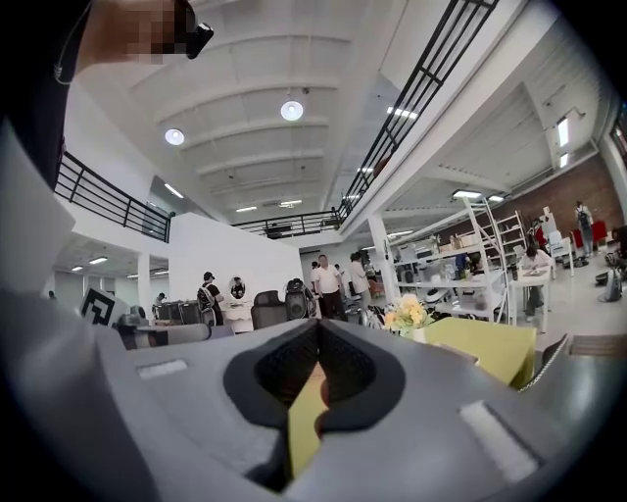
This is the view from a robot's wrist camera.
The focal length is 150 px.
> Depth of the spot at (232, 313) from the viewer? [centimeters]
301.1 cm
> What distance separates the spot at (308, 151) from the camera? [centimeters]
563.5 cm
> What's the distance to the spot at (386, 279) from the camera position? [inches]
123.1 in
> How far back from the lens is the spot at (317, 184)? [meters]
7.616 m
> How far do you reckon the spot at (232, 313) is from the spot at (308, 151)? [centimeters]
641.1 cm
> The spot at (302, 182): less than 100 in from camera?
nope
